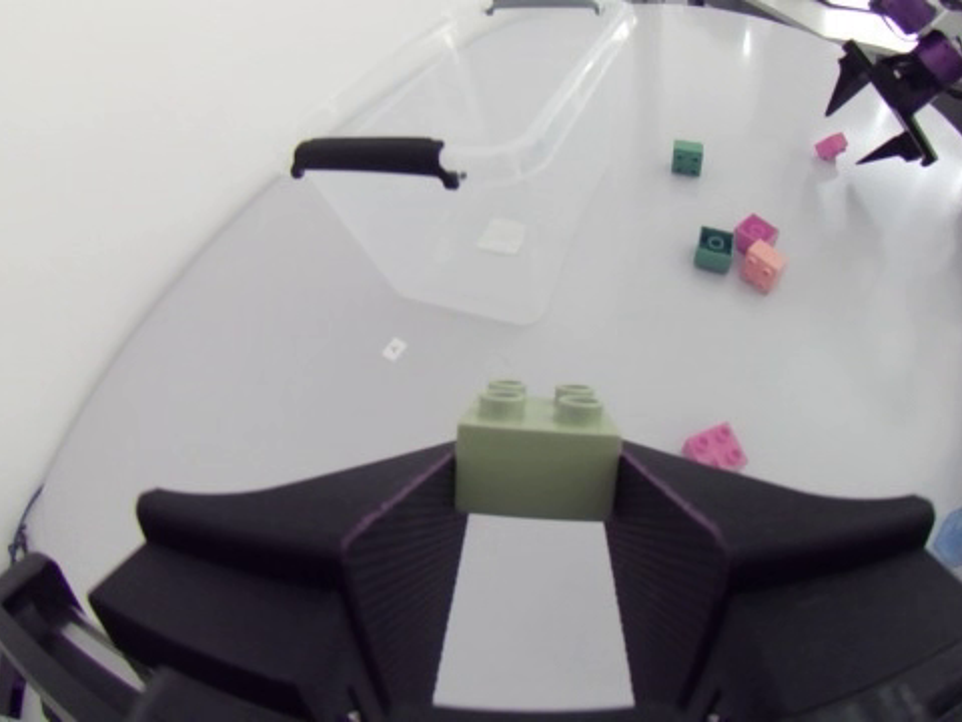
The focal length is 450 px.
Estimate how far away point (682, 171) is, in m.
0.438
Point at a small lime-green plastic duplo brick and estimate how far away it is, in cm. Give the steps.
Position in the image: (538, 444)
Edge pixels: (455, 445), (618, 455)
Size in the image = sqrt((618 - 455)^2 + (455 - 445)^2) = 163 px
Real size: about 3.3 cm
Distance from the camera = focal length * real size / size in the image = 450 * 3.3 / 163 = 9.1 cm
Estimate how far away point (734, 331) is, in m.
0.330
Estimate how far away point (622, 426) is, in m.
0.300
